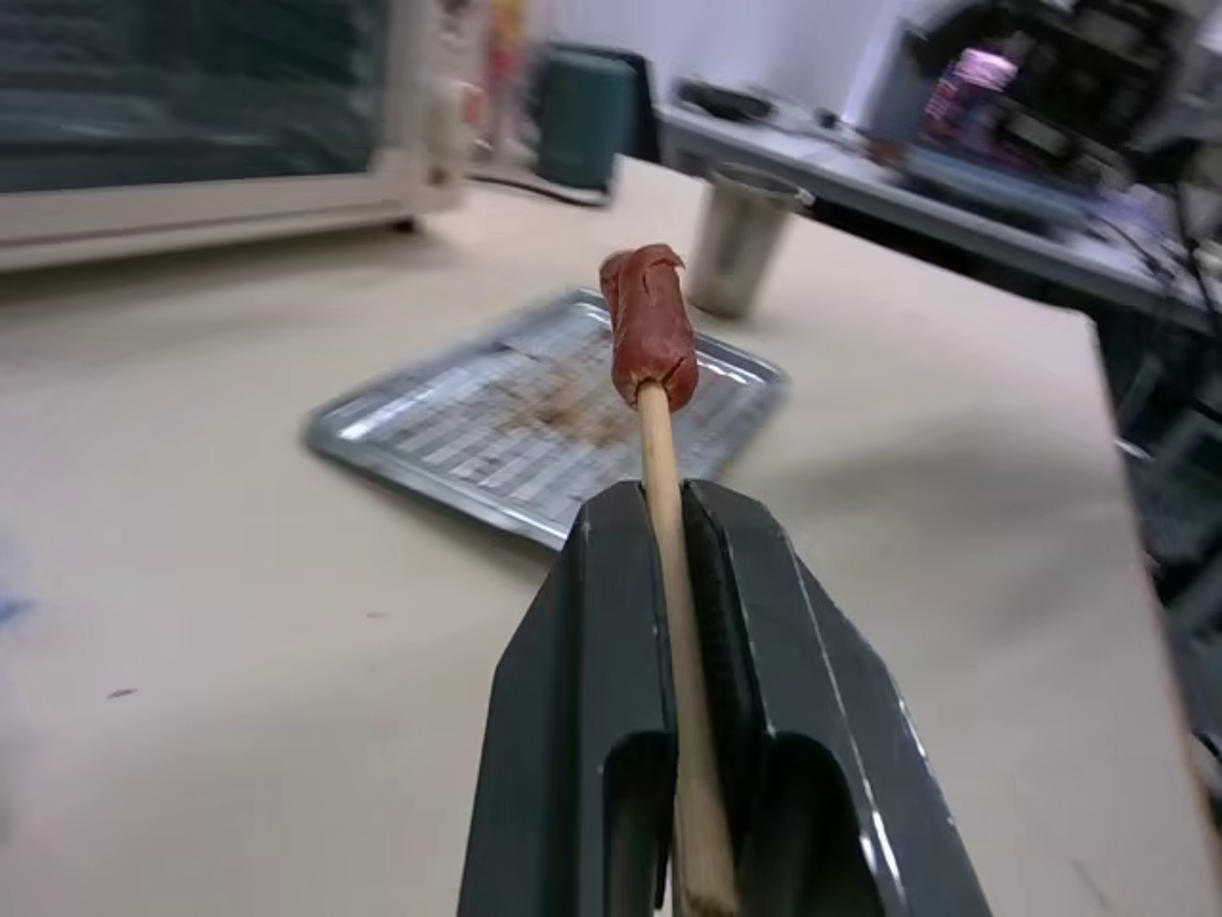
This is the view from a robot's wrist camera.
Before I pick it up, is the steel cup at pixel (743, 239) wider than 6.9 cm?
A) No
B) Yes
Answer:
A
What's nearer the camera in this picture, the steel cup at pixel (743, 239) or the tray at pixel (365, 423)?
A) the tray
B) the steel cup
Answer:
A
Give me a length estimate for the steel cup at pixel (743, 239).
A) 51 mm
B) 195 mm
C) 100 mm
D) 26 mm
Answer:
C
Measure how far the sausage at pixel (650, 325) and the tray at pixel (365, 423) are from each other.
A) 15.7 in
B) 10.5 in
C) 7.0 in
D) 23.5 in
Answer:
C
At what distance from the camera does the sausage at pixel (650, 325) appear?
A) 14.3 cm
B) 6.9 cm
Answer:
A
